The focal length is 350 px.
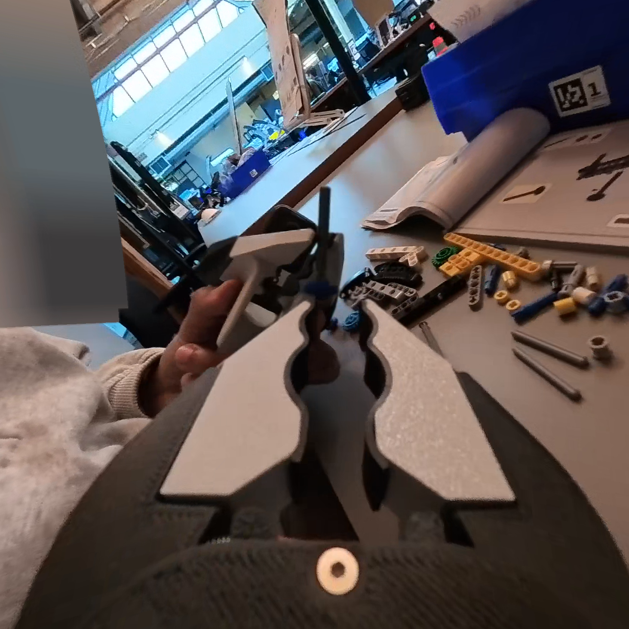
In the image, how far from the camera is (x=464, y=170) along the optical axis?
11.64 inches

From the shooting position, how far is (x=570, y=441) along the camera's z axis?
125mm

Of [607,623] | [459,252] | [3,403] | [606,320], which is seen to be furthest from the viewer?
[459,252]

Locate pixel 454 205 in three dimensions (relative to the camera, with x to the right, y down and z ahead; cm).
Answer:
(11.7, -9.0, 28.5)

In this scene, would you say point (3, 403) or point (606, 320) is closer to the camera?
point (606, 320)

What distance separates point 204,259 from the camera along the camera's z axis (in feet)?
0.703

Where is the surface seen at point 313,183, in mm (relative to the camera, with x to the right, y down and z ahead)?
(0, -317, 865)

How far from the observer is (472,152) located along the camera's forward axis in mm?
306

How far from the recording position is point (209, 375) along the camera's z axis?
9.3 cm

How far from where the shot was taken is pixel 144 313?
124.7cm

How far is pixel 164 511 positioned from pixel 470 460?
5.8 cm

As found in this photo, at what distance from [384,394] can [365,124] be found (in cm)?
93.8

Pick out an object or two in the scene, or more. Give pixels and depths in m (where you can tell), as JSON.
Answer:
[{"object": "grey table", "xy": [597, 477], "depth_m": 0.112}, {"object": "blue bushing", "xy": [321, 289]}]

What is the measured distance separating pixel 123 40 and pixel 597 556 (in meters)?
6.567

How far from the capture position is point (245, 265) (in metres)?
0.184

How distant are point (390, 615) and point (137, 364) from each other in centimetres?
27.0

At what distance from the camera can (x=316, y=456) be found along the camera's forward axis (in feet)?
0.694

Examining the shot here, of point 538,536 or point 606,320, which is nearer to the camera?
point 538,536
